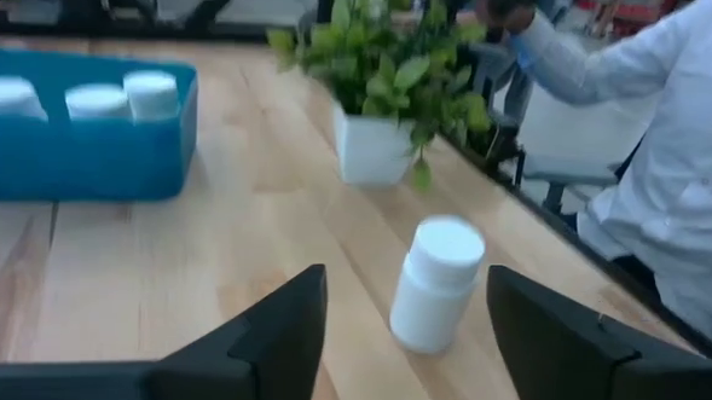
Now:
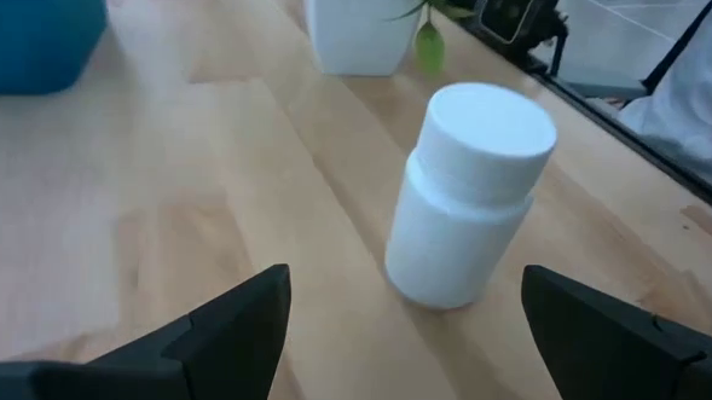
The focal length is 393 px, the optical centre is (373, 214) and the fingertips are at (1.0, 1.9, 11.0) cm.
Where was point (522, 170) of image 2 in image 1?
[466, 270]
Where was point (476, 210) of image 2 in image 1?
[443, 291]
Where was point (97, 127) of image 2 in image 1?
[198, 224]
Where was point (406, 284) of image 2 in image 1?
[404, 336]
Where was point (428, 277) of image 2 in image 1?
[417, 331]
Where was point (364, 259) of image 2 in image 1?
[377, 319]
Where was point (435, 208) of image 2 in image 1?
[420, 288]
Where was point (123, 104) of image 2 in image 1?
[214, 207]
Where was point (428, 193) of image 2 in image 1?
[416, 280]
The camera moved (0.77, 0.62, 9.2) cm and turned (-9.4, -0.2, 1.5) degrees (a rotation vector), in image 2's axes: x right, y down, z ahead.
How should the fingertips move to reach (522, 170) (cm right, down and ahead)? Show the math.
Match in image 1: (466, 270)
Lens distortion: small
With the camera's turn undone = (466, 270) rotated by (9.4, 0.2, -1.5) degrees = (467, 203)
Parallax in x = 467 - 522 = -55 px
Pixels from centre = 467 - 373 = 94 px
Depth = (focal length * move right - pixels from centre * move ahead) / parallax = (393 * 0.77 - 94 * 9.2) / (-55) = (302.61 - 864.8) / (-55) = -562.19 / (-55) = 10.2 cm
Right of the camera = (x - centre x) * depth / focal length = (522 - 373) * 10.2 / 393 = 3.9 cm
Down from the camera = (y - centre y) * depth / focal length = (170 - 214) * 10.2 / 393 = -1.1 cm
From the fingertips = (right, down, depth) - fingertips = (3.9, -1.1, 10.2) - (1.0, 1.9, 11.0) = (2.9, -3.0, -0.8) cm
Would closing now pinch that exact spot? no
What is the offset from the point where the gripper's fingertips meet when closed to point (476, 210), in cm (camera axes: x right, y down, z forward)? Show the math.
Match in image 1: (443, 291)
Lens distortion: small
With the camera's turn undone = (443, 291) rotated by (9.4, 0.2, -1.5) degrees = (444, 224)
Parallax in x = 444 - 476 = -32 px
Pixels from centre = 444 - 373 = 71 px
Depth = (focal length * move right - pixels from centre * move ahead) / parallax = (393 * 0.77 - 71 * 9.2) / (-32) = (302.61 - 653.2) / (-32) = -350.59 / (-32) = 11.0 cm
Right of the camera = (x - centre x) * depth / focal length = (476 - 373) * 11.0 / 393 = 2.9 cm
Down from the camera = (y - centre y) * depth / focal length = (210 - 214) * 11.0 / 393 = -0.1 cm
From the fingertips = (right, down, depth) - fingertips = (2.9, -0.1, 11.0) - (1.0, 1.9, 11.0) = (1.9, -2.0, 0.0) cm
Would closing now pinch that exact spot? no
